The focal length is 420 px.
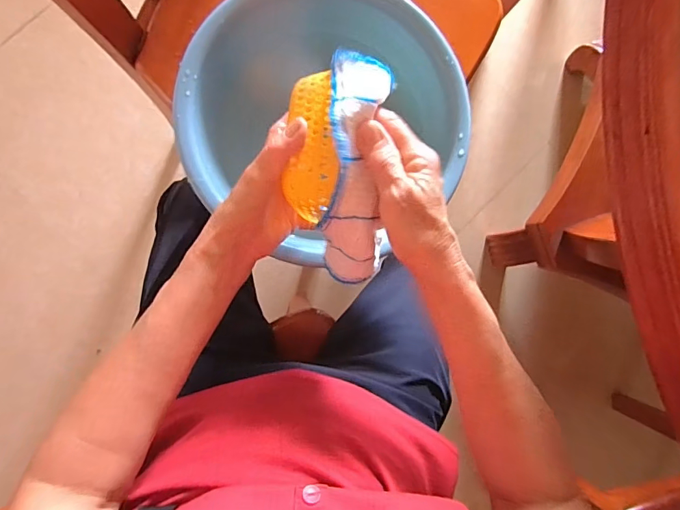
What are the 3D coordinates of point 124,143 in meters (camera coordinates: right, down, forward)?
(-0.481, -0.249, 0.942)

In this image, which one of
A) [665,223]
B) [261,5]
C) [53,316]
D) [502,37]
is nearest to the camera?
[665,223]

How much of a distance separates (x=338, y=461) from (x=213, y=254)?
0.610ft

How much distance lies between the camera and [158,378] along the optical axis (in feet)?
1.027

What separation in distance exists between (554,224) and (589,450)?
849mm

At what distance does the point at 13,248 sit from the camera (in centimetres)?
95.9

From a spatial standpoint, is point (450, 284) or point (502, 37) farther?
point (502, 37)

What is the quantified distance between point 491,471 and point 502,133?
3.039 feet

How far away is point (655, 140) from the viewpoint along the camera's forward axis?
0.290 metres

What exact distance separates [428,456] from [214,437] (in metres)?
0.198

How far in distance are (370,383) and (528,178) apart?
2.626 feet

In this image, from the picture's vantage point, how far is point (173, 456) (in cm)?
34.3

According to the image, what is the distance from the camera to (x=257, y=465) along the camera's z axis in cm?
31.2

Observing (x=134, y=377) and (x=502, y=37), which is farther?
(x=502, y=37)

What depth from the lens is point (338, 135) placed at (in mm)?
289

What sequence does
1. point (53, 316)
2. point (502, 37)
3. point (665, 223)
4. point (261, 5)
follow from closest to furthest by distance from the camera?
point (665, 223) → point (261, 5) → point (53, 316) → point (502, 37)

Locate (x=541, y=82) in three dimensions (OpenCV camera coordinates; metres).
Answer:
(0.522, -0.445, 1.091)

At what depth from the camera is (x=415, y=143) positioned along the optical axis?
0.305 meters

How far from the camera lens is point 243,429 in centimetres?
33.7

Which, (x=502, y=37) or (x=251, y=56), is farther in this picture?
(x=502, y=37)

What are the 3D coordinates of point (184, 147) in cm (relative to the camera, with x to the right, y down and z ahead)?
(-16.1, -11.1, 43.8)

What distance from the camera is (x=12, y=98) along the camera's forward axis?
3.039 feet

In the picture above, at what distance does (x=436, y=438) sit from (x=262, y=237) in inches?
10.54
